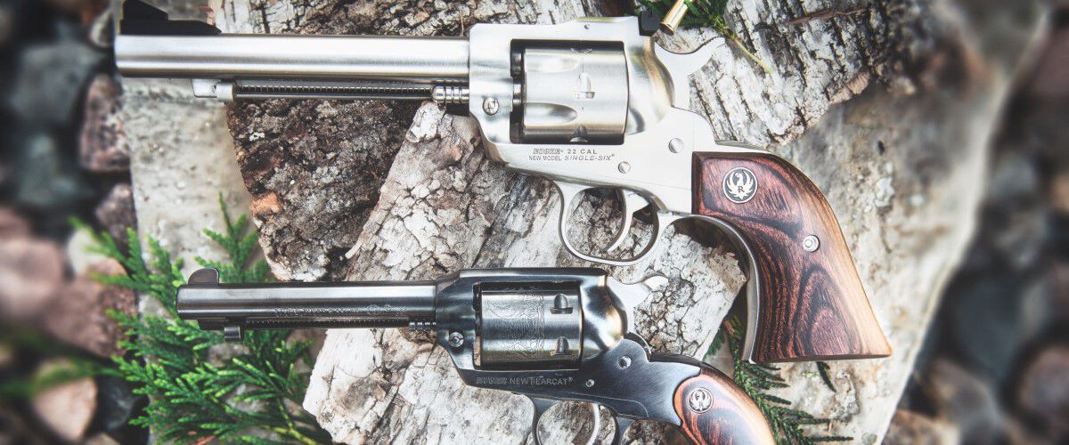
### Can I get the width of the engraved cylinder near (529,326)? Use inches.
The true width of the engraved cylinder near (529,326) is 1.4 in.

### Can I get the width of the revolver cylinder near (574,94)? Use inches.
The true width of the revolver cylinder near (574,94) is 1.6 in.

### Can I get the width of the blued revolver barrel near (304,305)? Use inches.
The true width of the blued revolver barrel near (304,305) is 0.7 in.

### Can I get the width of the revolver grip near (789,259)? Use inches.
The true width of the revolver grip near (789,259) is 1.6 in.

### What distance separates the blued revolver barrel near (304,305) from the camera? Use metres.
The camera sees the blued revolver barrel near (304,305) at a depth of 0.263 m.

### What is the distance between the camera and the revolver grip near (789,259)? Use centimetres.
From the viewpoint of this photo, the revolver grip near (789,259) is 28.1 cm away.

